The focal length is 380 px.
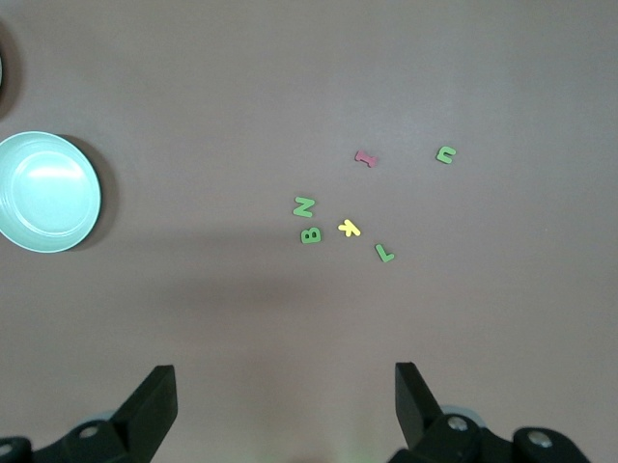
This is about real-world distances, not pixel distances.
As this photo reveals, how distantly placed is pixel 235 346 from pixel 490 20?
642 mm

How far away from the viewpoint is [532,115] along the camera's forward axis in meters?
0.550

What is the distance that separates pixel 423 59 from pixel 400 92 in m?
0.056

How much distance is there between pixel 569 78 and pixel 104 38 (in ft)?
2.277

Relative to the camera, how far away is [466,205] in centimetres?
57.8

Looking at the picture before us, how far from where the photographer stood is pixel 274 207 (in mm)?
592

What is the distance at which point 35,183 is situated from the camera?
1.941 feet

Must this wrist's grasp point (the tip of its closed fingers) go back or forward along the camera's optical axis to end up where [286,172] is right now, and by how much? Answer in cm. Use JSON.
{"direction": "forward", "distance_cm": 41.8}

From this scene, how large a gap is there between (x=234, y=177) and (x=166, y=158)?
111 millimetres

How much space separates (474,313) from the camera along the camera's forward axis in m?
0.608

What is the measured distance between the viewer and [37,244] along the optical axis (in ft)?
1.972

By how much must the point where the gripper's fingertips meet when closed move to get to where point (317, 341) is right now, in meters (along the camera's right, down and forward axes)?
(0.020, 0.124, 0.464)

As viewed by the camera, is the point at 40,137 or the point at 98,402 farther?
the point at 98,402

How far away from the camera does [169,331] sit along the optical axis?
63.4cm

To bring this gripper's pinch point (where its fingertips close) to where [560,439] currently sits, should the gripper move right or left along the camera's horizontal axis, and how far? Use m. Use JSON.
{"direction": "right", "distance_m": 0.074}

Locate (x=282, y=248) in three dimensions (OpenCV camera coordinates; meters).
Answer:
(-0.047, 0.025, 0.603)

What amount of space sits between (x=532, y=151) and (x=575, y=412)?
0.450 m

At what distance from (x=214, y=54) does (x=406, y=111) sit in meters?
0.300

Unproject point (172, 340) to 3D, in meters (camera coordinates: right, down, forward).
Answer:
(-0.238, 0.185, 0.637)

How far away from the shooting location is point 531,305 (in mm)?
601

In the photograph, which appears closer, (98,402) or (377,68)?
(377,68)

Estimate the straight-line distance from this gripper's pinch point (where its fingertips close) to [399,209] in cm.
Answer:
45.7

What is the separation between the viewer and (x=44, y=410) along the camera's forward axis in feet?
2.185

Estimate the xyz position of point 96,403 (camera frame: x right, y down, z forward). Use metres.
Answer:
(-0.384, 0.305, 0.660)
